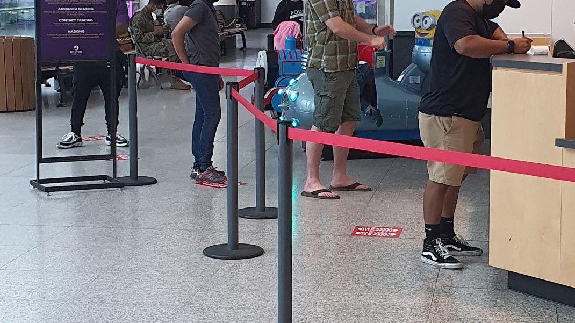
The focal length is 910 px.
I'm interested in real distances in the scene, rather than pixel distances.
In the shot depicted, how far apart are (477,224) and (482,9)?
1621 millimetres

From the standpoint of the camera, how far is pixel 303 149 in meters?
8.56

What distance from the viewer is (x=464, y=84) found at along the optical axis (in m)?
4.73

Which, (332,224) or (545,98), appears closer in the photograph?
(545,98)

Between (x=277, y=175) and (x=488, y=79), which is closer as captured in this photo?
(x=488, y=79)

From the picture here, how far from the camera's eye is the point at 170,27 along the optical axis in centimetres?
1253

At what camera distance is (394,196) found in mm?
6639

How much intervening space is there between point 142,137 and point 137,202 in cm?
290

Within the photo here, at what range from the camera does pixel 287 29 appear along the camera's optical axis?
33.3ft

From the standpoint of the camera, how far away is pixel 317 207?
626 centimetres

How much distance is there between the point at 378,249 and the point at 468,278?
2.24ft

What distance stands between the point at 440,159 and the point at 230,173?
1630 millimetres

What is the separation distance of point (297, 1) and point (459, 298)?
295 inches

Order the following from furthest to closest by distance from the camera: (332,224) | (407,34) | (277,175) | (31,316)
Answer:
(407,34), (277,175), (332,224), (31,316)

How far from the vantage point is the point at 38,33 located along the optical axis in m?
6.64

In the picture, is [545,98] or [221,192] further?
[221,192]

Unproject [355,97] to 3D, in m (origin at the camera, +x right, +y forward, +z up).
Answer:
(0.49, 6.45, 0.46)

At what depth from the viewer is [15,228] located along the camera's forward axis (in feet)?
18.8

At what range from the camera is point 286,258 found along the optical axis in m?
3.69

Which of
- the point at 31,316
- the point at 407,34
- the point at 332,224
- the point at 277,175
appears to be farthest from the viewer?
the point at 407,34

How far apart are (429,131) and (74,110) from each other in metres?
4.61

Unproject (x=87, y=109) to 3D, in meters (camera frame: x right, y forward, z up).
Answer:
(-2.49, 11.29, 0.65)

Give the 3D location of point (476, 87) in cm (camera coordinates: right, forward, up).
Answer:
(100, 476, 39)
